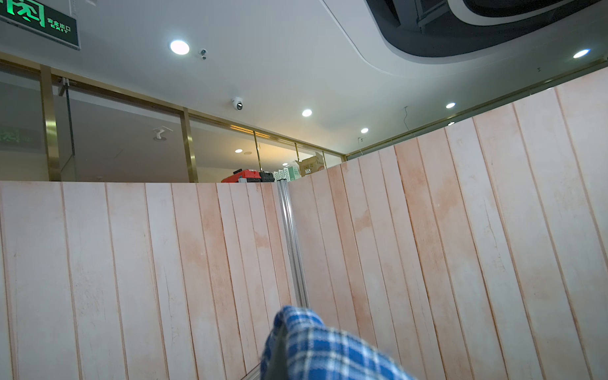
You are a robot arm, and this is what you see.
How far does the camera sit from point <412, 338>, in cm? 67.9
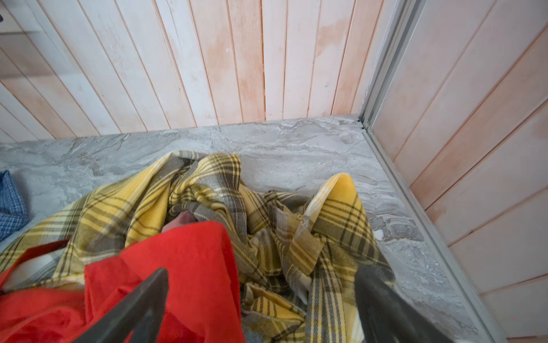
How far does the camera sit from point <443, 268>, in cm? 27.7
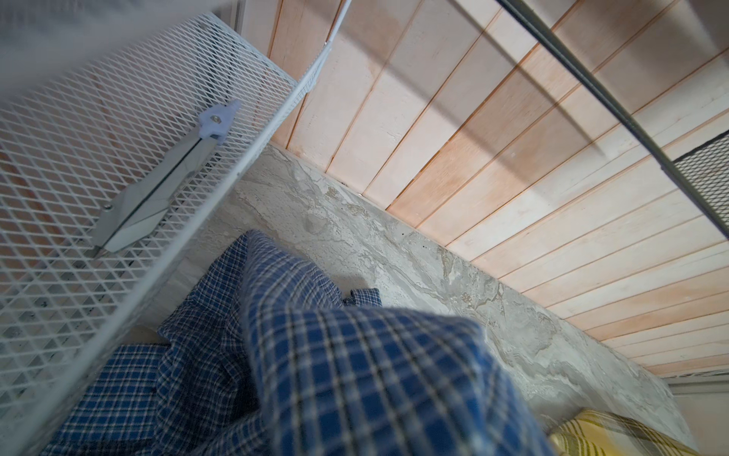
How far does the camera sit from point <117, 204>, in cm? 11.7
